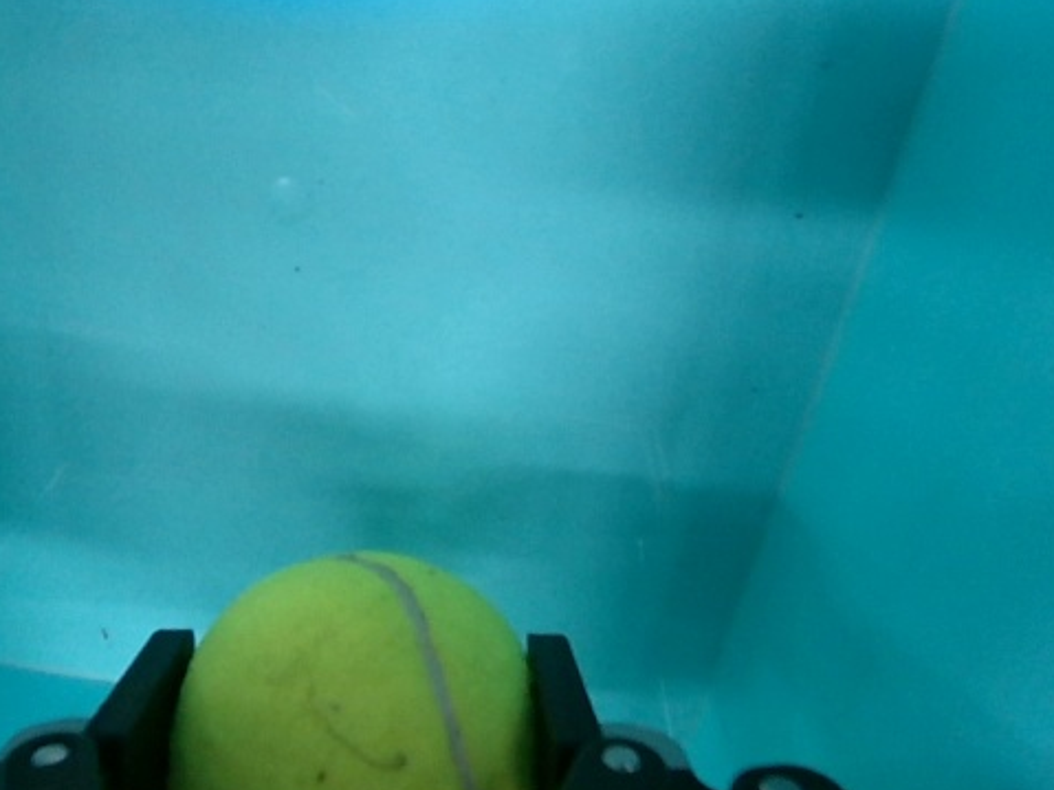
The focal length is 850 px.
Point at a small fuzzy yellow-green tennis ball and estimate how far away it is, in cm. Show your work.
Position in the image: (355, 733)
Opposite edges: (177, 720), (531, 720)
Apparent size = 531 - 177 = 354 px
True size: about 5.4 cm
Distance from the camera = focal length * true size / apparent size = 850 * 5.4 / 354 = 13.0 cm
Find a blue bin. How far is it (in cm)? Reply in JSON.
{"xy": [595, 223], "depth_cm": 16.0}
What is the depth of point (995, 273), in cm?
12.4
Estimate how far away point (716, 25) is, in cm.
14.0
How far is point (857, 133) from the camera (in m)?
0.147
